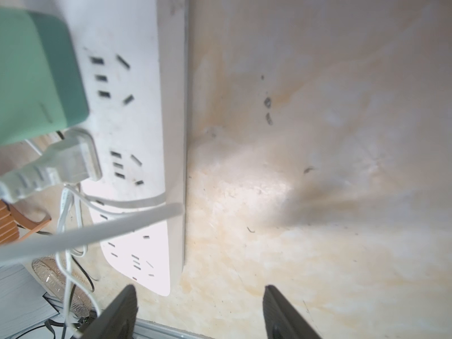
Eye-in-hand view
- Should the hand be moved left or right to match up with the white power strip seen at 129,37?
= left
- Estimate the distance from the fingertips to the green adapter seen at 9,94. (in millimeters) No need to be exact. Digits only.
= 106
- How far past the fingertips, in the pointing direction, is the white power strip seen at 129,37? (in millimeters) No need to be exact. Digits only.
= 18
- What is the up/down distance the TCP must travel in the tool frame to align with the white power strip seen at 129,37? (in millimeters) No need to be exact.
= up: 99
